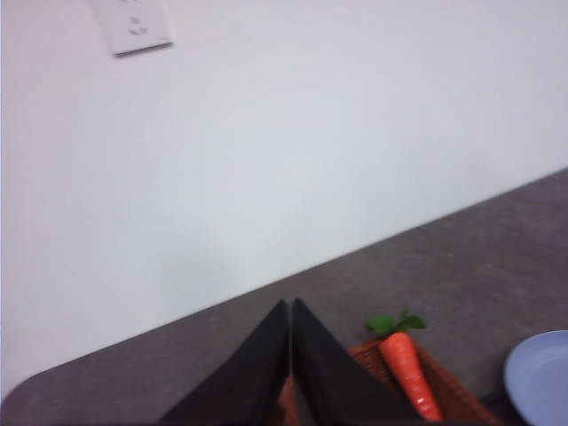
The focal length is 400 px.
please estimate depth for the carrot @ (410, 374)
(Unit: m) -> 0.500
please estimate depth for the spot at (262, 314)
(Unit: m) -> 0.758
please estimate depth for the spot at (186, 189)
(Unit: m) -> 0.710
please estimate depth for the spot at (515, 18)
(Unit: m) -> 0.836
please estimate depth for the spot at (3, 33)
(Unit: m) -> 0.545
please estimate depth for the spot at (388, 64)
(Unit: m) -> 0.768
